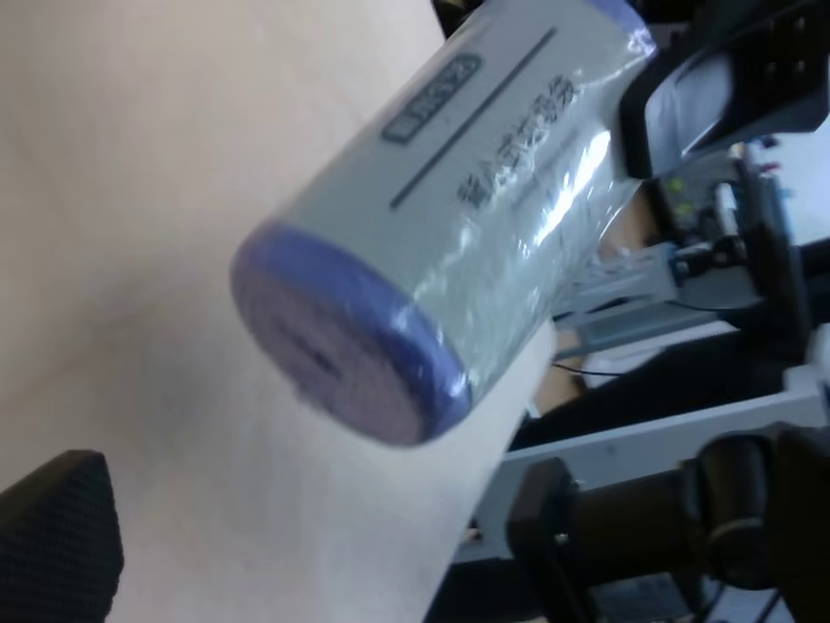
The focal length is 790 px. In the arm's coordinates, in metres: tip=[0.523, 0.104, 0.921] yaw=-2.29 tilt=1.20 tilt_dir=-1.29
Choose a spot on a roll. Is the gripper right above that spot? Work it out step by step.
Roll: pixel (441, 221)
Where the gripper would land: left of the image
Gap right in the image ≈ 0.021 m
Gap up in the image ≈ 0.067 m
Image right, in the arm's axes = (cos(yaw), sin(yaw)) = (cos(-2.29), sin(-2.29)) = (-0.659, -0.752)
Image up, in the arm's axes = (-sin(yaw), cos(yaw)) = (0.752, -0.659)
Move = gap right · image right + gap up · image up = 0.021 · (-0.659, -0.752) + 0.067 · (0.752, -0.659) = (0.037, -0.060) m
New position = tip + move = (0.523, 0.104) + (0.037, -0.060) = (0.560, 0.044) m
Distance to move = √(0.037² + (-0.060)²) = 0.070 m
Lined up (within 0.02 m)? 0.070 ≥ 0.02, so no
